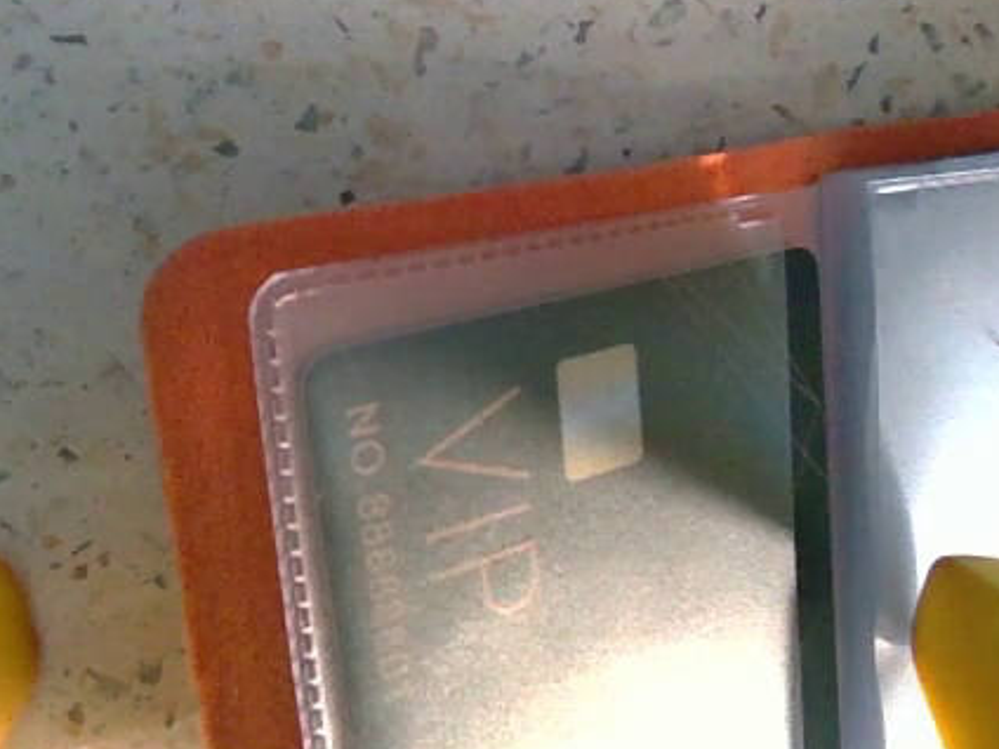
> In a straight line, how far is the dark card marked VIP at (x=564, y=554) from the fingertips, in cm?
Approximately 2.0 centimetres
